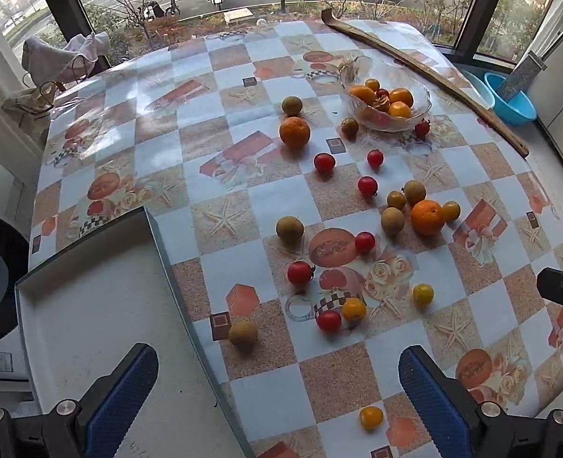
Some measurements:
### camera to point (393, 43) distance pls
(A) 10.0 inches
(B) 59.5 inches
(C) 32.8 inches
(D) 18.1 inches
(D) 18.1 inches

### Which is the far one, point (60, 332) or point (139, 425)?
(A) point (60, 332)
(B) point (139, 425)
(A) point (60, 332)

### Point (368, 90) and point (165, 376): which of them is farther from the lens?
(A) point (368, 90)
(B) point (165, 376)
(A) point (368, 90)

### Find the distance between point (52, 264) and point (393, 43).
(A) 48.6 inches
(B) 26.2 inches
(B) 26.2 inches

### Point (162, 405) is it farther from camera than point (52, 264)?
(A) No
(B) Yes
(A) No

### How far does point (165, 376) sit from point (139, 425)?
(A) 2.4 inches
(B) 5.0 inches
(A) 2.4 inches

